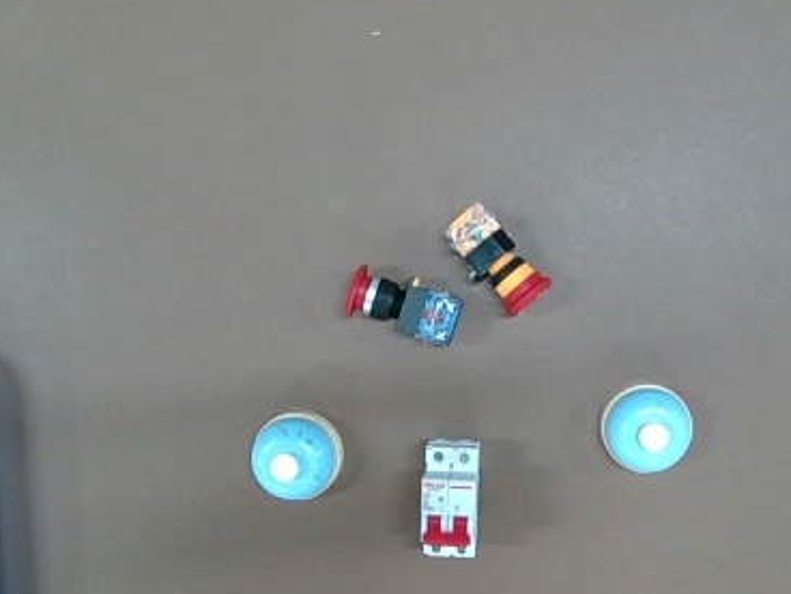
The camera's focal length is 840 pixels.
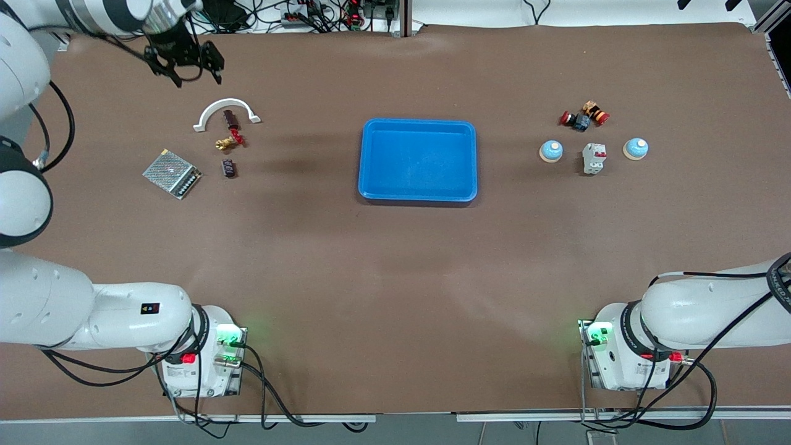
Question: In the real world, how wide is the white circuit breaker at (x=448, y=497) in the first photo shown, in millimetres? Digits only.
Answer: 38

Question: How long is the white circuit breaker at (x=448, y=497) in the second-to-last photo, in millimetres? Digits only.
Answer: 77

